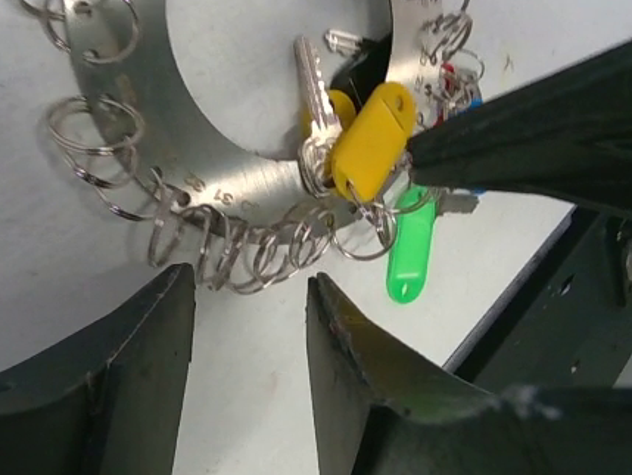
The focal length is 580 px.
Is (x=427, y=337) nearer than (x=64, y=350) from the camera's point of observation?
No

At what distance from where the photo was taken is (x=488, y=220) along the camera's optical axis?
28.6cm

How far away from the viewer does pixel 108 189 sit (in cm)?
14.9

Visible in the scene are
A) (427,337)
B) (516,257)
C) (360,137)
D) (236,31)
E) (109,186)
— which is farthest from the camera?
(516,257)

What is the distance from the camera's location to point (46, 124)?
13.6 centimetres

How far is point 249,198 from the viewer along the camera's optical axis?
0.181m

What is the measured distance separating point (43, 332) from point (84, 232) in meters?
0.027

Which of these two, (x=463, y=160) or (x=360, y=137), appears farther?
(x=360, y=137)

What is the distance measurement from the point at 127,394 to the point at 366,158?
0.430 ft

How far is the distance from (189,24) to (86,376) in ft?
0.372

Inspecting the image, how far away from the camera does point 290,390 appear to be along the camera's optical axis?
209 millimetres

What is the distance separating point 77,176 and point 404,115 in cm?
11.5

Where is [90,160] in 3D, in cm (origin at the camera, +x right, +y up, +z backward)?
(-5.8, 2.0, -14.5)

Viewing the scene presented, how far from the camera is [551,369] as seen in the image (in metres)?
0.359

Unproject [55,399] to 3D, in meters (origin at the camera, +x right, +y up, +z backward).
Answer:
(-0.029, -0.018, -0.064)

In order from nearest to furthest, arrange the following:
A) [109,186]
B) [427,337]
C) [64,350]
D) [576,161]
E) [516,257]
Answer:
[64,350]
[576,161]
[109,186]
[427,337]
[516,257]

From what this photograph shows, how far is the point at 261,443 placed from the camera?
0.203 meters

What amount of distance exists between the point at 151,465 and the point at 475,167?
84mm

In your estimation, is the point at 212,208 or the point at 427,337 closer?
the point at 212,208

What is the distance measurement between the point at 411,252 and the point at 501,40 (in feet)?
0.369

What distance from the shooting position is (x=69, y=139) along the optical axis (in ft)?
0.461

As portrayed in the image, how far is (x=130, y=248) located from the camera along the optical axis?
6.15 inches

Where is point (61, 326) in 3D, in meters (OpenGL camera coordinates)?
(-0.066, -0.023, -0.146)
